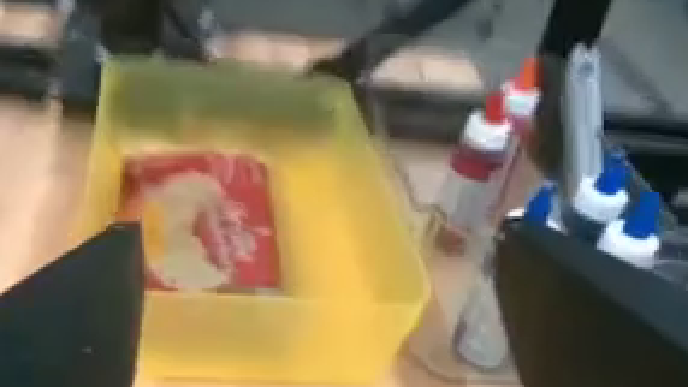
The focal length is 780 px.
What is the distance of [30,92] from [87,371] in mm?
579

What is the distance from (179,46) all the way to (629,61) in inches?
108.32

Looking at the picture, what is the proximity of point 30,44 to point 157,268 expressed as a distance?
27.7 cm

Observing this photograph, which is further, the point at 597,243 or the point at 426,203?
the point at 426,203

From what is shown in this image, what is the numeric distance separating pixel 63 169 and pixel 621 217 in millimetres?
367

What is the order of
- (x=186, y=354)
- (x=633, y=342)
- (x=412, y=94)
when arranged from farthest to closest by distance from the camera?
(x=412, y=94), (x=186, y=354), (x=633, y=342)

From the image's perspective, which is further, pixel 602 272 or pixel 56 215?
pixel 56 215

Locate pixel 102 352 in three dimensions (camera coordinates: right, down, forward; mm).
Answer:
(-26, 17, 83)

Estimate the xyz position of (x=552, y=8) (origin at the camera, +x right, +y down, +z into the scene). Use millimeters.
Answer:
(170, -154, 652)

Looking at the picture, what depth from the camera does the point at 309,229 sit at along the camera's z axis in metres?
0.549

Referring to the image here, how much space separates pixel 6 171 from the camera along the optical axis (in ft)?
1.731

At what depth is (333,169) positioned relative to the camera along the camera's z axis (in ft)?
1.972

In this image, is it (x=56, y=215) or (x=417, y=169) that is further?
(x=417, y=169)

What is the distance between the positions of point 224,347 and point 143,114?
23.6 centimetres

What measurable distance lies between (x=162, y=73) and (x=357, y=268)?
20.1 centimetres

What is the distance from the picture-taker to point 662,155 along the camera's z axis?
0.728 m

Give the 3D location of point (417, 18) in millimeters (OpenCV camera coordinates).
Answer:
(56, -137, 605)

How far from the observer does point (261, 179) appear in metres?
0.544

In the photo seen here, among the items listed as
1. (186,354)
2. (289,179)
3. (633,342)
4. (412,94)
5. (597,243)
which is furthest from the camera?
(412,94)

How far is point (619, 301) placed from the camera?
0.272 ft

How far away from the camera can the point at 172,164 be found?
536 mm

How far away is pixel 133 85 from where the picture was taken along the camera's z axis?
560mm

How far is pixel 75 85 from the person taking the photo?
0.598 meters
